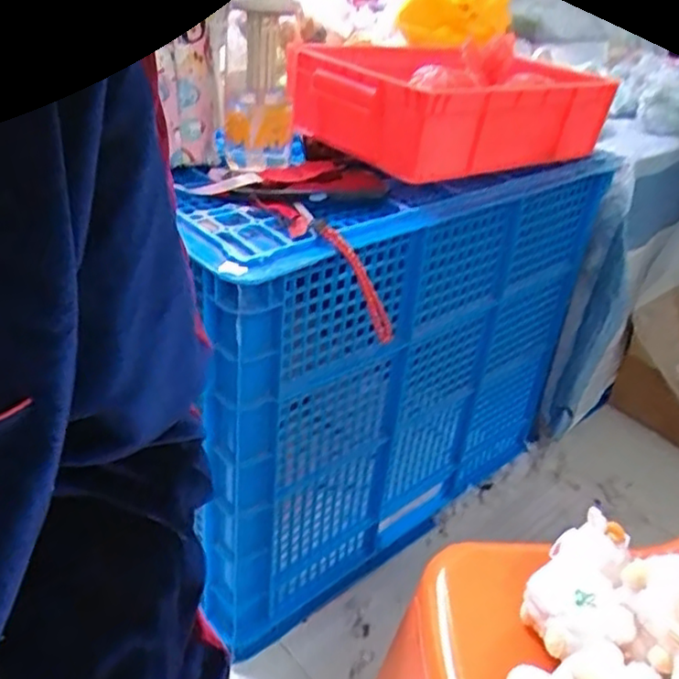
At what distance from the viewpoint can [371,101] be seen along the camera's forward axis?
697 millimetres

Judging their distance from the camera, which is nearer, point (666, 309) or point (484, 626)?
point (484, 626)

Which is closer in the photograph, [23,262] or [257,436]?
[23,262]

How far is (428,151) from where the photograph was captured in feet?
2.31

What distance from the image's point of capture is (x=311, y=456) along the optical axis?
757 mm

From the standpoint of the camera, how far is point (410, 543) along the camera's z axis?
3.241 ft

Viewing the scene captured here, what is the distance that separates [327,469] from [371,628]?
0.24 meters

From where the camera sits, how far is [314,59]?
747 mm

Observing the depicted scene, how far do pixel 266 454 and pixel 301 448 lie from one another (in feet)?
0.21

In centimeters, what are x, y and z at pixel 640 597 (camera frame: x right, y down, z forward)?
(21.1, 18.1, 47.8)

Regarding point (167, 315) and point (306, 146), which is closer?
point (167, 315)

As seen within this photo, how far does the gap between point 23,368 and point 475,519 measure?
0.92 metres

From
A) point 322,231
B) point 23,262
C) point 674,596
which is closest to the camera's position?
point 23,262

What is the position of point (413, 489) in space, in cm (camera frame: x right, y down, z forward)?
(10.5, 21.3, 96.7)

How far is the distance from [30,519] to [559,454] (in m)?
1.00

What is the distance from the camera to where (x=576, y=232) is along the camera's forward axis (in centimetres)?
93.8

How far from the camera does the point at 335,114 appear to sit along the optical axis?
757mm

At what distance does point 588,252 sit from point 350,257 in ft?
1.70

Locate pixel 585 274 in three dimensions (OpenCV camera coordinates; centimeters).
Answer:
(36.1, -9.5, 100.2)

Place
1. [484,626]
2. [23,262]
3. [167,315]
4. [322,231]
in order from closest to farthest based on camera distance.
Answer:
[23,262] < [167,315] < [484,626] < [322,231]

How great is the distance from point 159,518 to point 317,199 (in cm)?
42.5

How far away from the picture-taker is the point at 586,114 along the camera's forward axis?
2.627 ft

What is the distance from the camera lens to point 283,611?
2.857 ft
